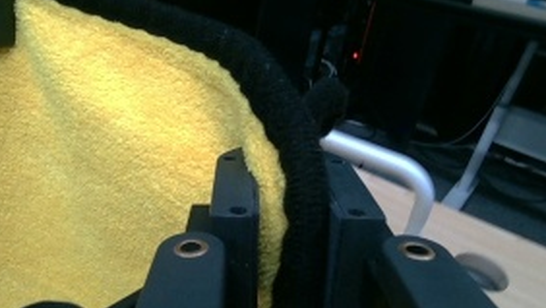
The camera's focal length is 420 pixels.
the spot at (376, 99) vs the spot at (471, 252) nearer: the spot at (471, 252)
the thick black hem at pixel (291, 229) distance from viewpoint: 3.2 inches
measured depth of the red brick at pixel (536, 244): not in frame
